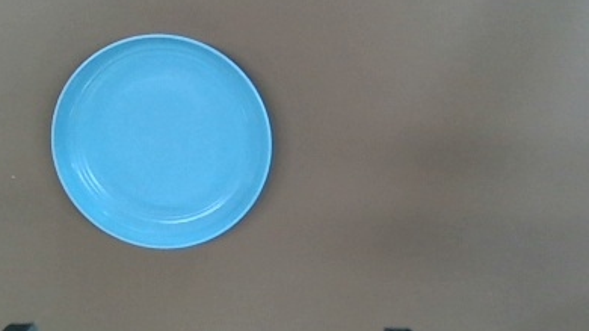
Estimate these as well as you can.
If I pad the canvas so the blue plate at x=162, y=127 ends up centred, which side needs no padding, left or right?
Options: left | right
right
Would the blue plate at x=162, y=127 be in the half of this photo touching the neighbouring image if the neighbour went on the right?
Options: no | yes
no
